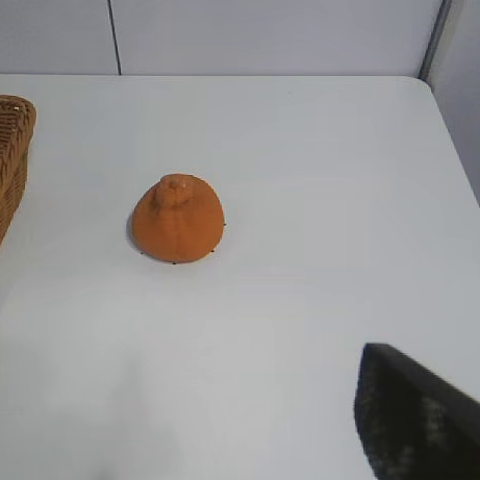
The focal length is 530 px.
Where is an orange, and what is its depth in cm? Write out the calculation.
Location: (178, 219)
Endpoints: (159, 260), (200, 178)
Apparent size = √((200 − 159)² + (260 − 178)²) = 92 px
Real size ≈ 8.4 cm
Depth = focal length × real size / apparent size = 530 × 8.4 / 92 = 48.4 cm
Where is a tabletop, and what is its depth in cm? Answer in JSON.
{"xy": [307, 187], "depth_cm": 53.4}
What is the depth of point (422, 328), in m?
0.414
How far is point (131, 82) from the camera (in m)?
0.684
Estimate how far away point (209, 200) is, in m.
0.476
